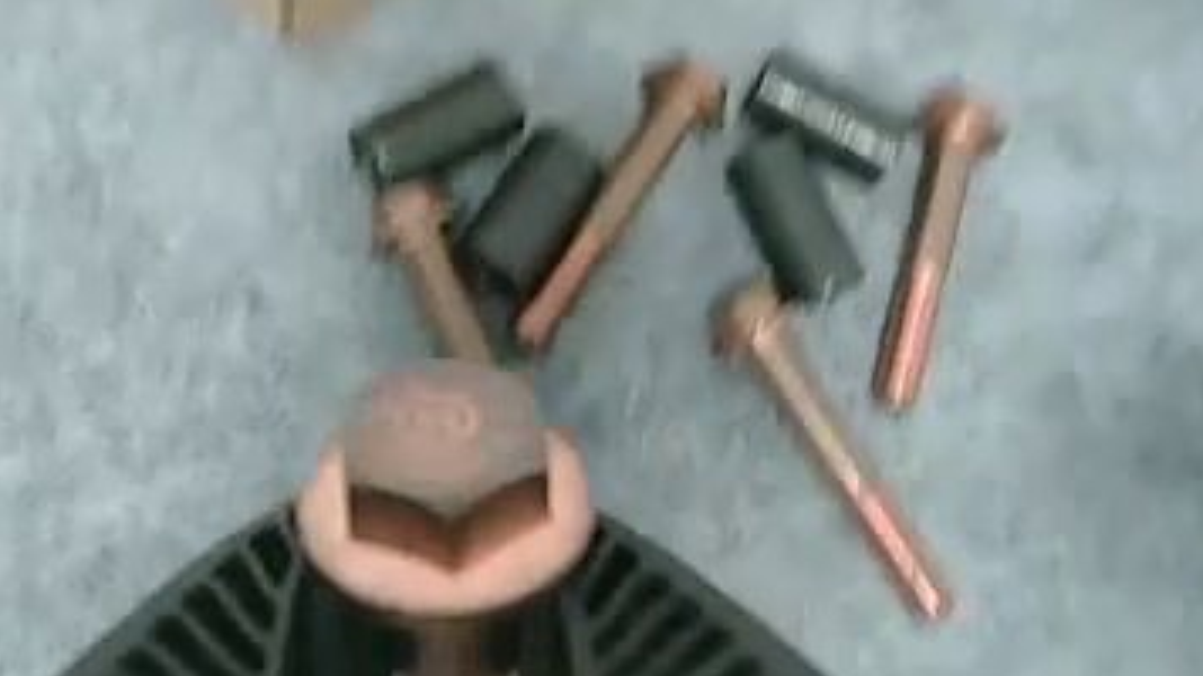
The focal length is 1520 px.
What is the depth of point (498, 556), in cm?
11.3
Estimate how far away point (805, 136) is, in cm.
34.0
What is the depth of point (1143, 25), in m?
0.381
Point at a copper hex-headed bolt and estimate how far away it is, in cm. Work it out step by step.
Pixel: (964, 130)
Edge pixels: (876, 394), (973, 98)
Span in the image = √((973 − 876)² + (394 − 98)²) = 311 px
Physical span ≈ 7.2 cm
Distance = focal length × physical span ÷ span in the image = 1520 × 7.2 ÷ 311 = 35.2 cm
